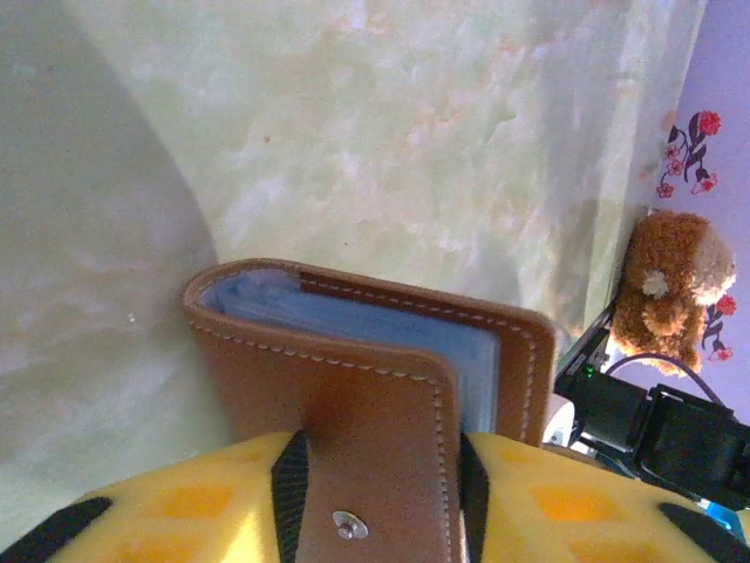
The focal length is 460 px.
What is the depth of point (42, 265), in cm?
8.4
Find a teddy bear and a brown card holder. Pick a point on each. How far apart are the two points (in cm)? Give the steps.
Teddy bear: pixel (677, 270), depth ≈ 46.6 cm
Brown card holder: pixel (373, 405), depth ≈ 8.6 cm
Difference in the image plane ≈ 31.2 cm
Depth difference = 46.6 - 8.6 = 38.0 cm
Straight-line distance = √(difference in the image plane² + depth difference²) = √(31.2² + 38.0²) = 49.2 cm
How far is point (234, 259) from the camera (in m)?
0.12
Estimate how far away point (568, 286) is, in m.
0.36
